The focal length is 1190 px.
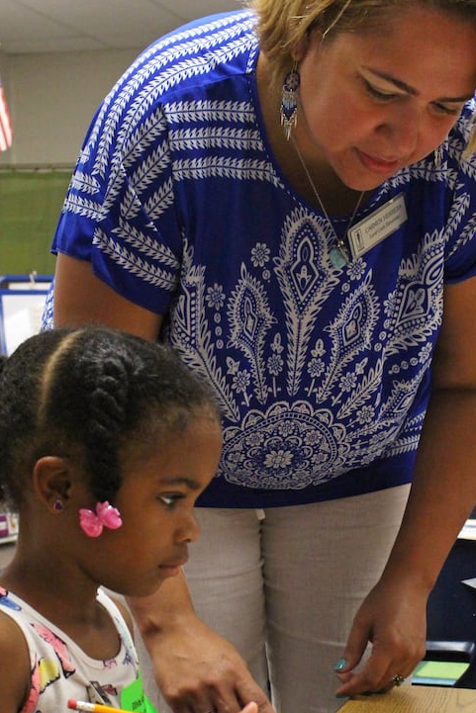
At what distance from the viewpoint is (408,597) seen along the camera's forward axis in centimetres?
122

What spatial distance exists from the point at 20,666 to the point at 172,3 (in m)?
6.21

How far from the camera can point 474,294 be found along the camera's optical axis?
4.23 feet

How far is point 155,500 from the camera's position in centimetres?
105

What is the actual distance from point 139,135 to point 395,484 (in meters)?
0.52

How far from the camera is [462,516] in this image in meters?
1.29

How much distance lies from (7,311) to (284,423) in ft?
16.6

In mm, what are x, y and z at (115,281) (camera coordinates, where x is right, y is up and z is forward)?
(-122, 75, 1192)

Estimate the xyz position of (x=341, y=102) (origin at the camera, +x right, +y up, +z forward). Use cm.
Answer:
(9, 23, 108)

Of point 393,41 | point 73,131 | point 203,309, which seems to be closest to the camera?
point 393,41

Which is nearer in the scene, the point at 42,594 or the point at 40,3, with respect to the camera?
the point at 42,594

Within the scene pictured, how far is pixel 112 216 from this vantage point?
1.18m

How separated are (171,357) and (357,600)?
43 centimetres

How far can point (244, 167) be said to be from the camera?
120 centimetres

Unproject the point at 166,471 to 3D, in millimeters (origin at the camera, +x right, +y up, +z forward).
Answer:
(-63, -102, 1062)

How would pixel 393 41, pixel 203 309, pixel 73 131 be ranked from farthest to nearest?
pixel 73 131
pixel 203 309
pixel 393 41

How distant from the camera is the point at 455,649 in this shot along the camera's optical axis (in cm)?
181

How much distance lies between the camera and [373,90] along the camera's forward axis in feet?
3.48

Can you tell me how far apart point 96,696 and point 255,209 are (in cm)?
50

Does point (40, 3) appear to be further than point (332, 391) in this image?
Yes

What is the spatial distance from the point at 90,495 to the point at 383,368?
39cm

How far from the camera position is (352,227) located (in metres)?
1.22

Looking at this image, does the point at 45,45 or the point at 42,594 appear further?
the point at 45,45
